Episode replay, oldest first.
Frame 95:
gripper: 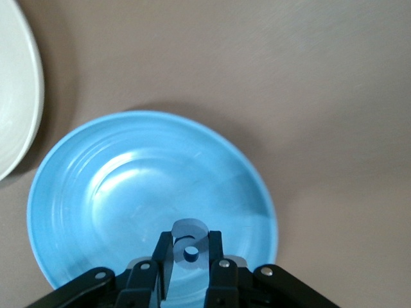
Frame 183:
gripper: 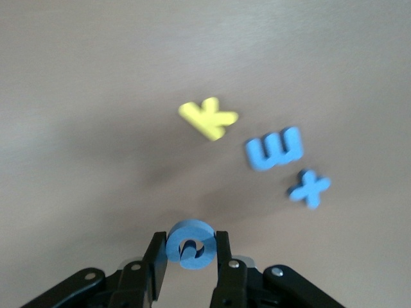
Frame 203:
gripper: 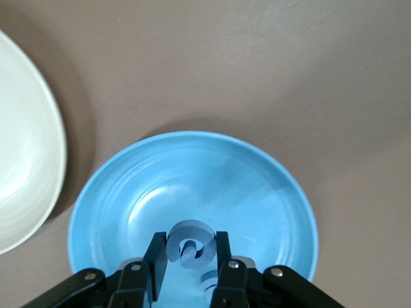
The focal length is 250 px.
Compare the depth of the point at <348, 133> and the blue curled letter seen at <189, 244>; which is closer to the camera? the blue curled letter seen at <189, 244>
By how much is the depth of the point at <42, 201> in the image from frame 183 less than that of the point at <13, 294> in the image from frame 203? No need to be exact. 5 centimetres
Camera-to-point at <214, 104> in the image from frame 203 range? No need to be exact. 20 centimetres
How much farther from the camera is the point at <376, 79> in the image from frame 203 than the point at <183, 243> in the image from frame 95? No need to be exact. 4 centimetres
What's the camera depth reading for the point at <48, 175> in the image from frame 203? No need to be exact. 20 centimetres
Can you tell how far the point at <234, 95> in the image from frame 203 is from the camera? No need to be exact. 20 centimetres
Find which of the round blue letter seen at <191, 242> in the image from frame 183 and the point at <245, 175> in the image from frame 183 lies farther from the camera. the point at <245, 175> in the image from frame 183
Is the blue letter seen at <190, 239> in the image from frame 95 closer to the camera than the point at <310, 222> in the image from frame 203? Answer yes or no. yes
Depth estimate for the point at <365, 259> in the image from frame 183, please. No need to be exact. 21 centimetres
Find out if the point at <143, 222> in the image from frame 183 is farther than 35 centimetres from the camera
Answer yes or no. no
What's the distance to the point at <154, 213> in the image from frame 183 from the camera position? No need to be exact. 19 centimetres
